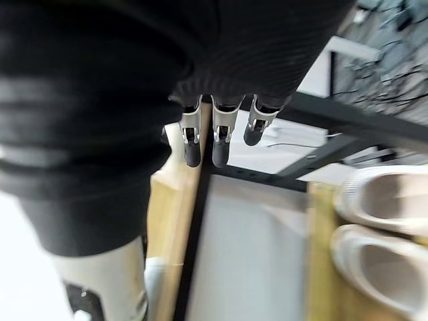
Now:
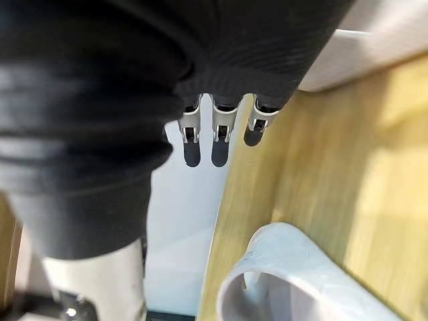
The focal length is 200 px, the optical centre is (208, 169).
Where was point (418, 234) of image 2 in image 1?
out of view
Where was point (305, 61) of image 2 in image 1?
on the gripper
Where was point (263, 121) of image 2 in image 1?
on the gripper
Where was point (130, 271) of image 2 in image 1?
on the gripper
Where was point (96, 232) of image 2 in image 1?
on the gripper
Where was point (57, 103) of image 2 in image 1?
on the gripper
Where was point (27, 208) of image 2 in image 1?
on the gripper
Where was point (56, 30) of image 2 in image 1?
on the gripper
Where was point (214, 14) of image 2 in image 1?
on the gripper
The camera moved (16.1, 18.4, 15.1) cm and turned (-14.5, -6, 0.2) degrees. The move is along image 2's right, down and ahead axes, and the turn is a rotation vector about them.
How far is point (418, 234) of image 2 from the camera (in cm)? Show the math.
Match in image 1: out of view, so can't triangulate
Estimated depth ~ 9.1 cm
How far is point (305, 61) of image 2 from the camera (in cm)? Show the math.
Match in image 1: it moves with the camera, so can't triangulate
Estimated depth ~ 6.6 cm
